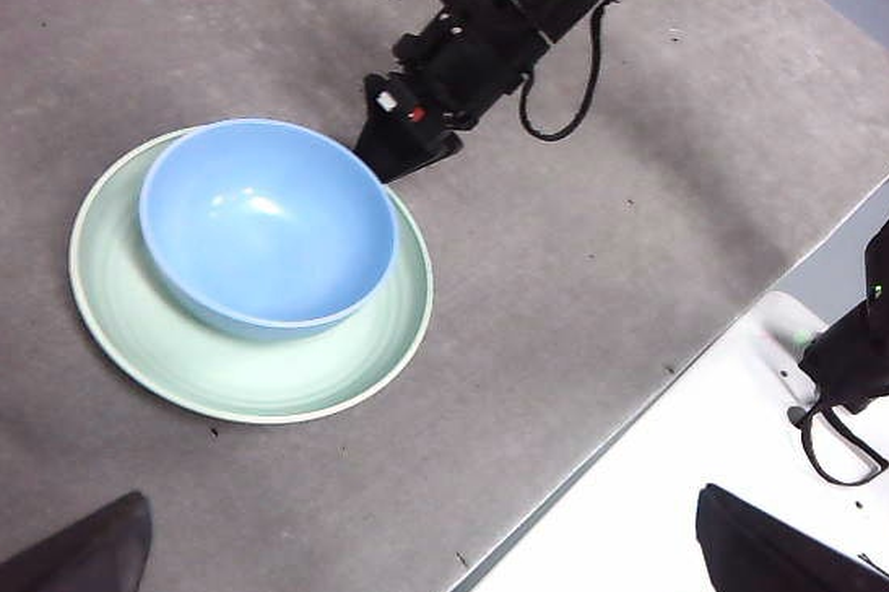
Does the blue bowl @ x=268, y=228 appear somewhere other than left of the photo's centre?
No

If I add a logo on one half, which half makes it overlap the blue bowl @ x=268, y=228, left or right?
Left

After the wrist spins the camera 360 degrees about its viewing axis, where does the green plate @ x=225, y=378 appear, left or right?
Left

